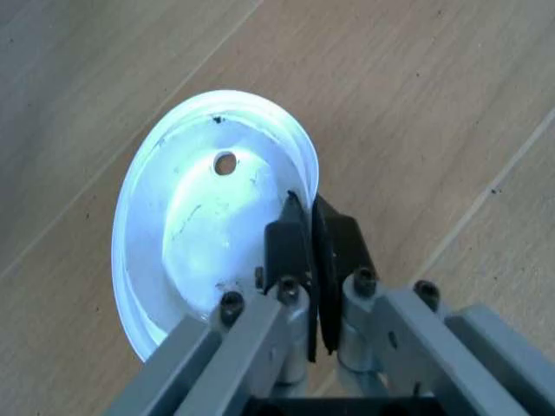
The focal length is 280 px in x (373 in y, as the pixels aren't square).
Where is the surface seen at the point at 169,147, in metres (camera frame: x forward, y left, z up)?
(0.154, 0.058, 0.026)

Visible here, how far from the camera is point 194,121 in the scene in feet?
0.502

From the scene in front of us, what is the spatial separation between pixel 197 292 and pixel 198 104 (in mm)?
77

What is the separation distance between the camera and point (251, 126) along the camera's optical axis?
15.0cm

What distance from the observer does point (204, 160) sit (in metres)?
0.161

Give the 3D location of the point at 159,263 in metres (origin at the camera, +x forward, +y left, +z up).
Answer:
(0.152, 0.064, -0.022)

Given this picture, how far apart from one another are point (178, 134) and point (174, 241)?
44mm

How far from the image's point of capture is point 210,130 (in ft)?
0.509

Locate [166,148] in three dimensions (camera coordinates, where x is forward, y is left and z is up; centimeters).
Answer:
(15.3, 6.0, 2.5)

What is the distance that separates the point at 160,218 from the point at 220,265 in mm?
40

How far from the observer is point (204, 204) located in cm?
16.0

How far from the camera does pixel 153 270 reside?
14.9 cm

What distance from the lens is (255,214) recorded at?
0.506ft

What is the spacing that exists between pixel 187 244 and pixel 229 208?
0.028 metres

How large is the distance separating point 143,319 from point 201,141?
7.6 cm

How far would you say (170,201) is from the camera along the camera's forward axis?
159mm

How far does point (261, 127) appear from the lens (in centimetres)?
14.9

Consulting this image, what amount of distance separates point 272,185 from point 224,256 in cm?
3.9
